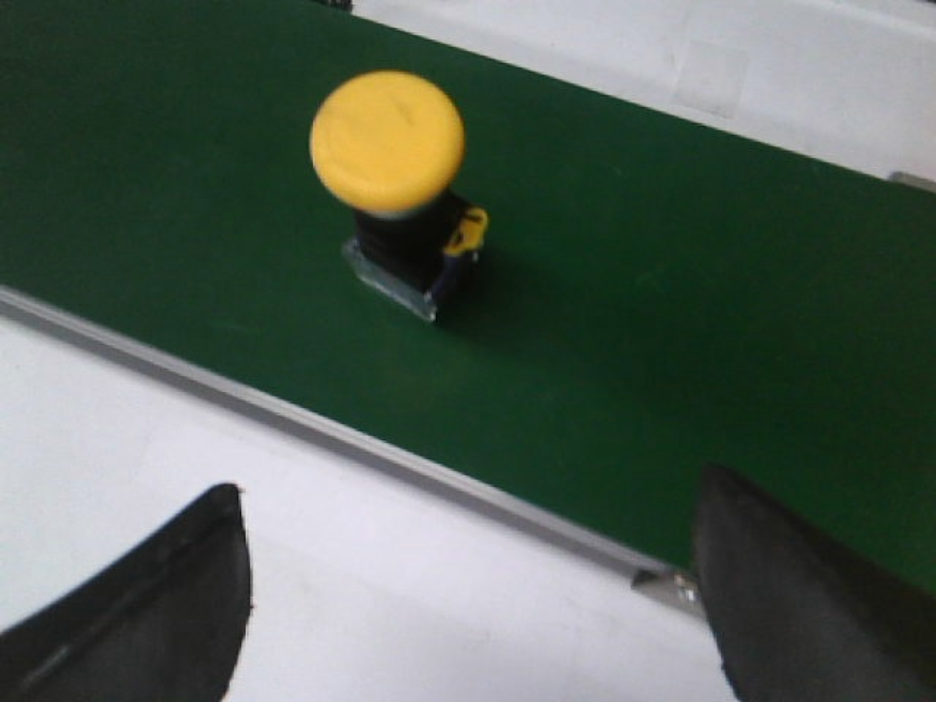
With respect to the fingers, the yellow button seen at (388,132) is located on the left.
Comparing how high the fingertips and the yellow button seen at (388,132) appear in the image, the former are lower.
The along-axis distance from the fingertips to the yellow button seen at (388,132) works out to 7.3 cm.
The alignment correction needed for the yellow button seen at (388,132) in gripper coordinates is 1.9 cm to the left and 5.7 cm up.
